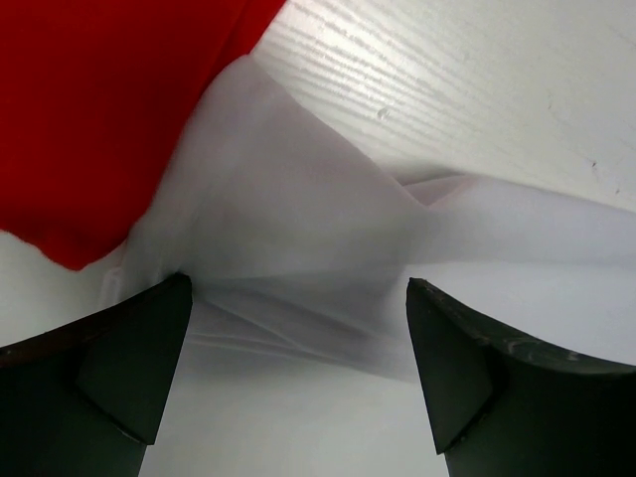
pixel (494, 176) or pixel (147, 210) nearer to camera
Closer: pixel (147, 210)
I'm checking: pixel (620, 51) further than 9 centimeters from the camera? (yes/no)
Yes.
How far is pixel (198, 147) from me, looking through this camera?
I'd say 12.0 centimeters.
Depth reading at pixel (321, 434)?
It's 19.8 centimeters away.
